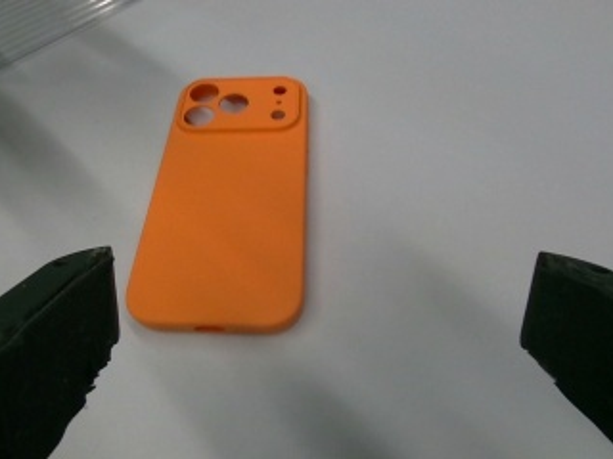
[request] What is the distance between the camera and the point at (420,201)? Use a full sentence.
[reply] The depth of the point at (420,201) is 8.1 in.
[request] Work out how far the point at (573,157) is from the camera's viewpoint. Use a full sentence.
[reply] The point at (573,157) has a depth from the camera of 8.6 in.
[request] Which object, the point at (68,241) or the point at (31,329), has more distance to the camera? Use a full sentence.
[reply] In terms of distance to the camera, between the point at (68,241) and the point at (31,329) the larger belongs to the point at (68,241).
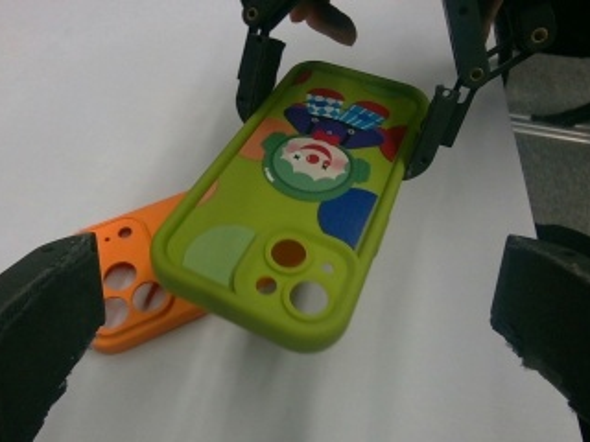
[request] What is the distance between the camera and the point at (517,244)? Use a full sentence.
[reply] The depth of the point at (517,244) is 3.4 in.
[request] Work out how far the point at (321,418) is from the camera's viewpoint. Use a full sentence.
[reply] The point at (321,418) has a depth from the camera of 7.2 in.
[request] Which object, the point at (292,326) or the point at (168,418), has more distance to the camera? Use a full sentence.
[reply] In terms of distance to the camera, between the point at (292,326) and the point at (168,418) the larger belongs to the point at (168,418).
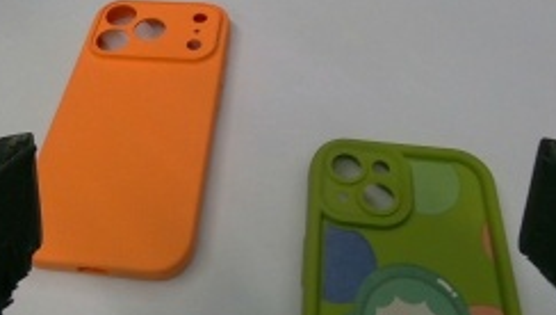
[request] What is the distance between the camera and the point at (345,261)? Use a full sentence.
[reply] The depth of the point at (345,261) is 7.5 in.
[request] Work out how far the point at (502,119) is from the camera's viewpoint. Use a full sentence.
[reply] The point at (502,119) has a depth from the camera of 9.6 in.
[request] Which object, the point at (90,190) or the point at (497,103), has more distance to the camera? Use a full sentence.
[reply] In terms of distance to the camera, between the point at (90,190) and the point at (497,103) the larger belongs to the point at (497,103).
